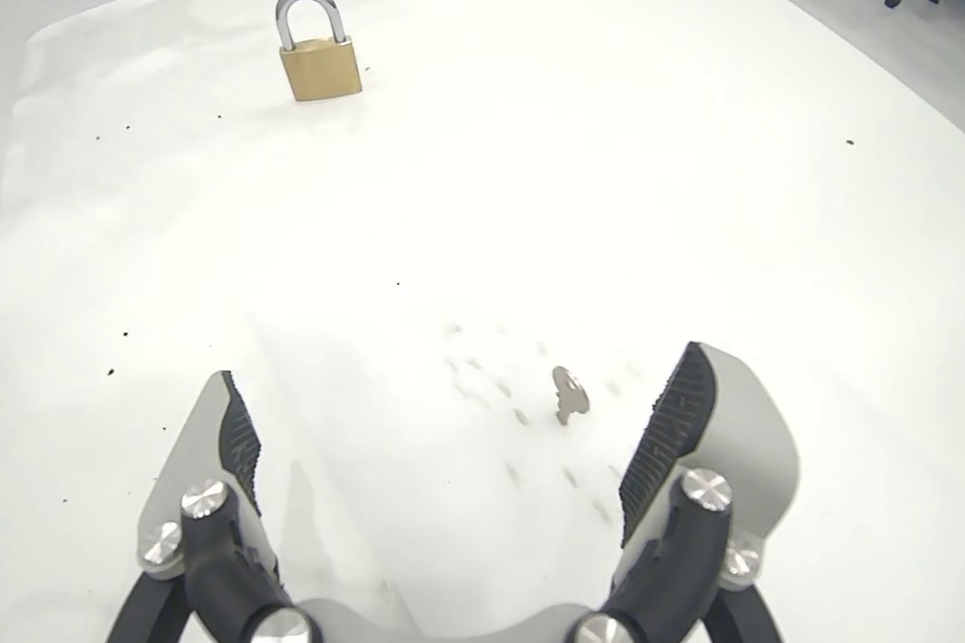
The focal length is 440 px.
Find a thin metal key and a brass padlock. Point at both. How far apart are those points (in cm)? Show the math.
Thin metal key: at (571, 398), depth ≈ 18.2 cm
Brass padlock: at (322, 67), depth ≈ 27.1 cm
Offset in the image plane ≈ 23.8 cm
Depth offset = 27.1 − 18.2 = 8.9 cm
Distance = √(offset in the image plane² + depth offset²) = √(23.8² + 8.9²) = 25.4 cm
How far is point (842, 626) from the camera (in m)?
0.138
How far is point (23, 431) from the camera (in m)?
0.199
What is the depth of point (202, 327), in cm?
21.6
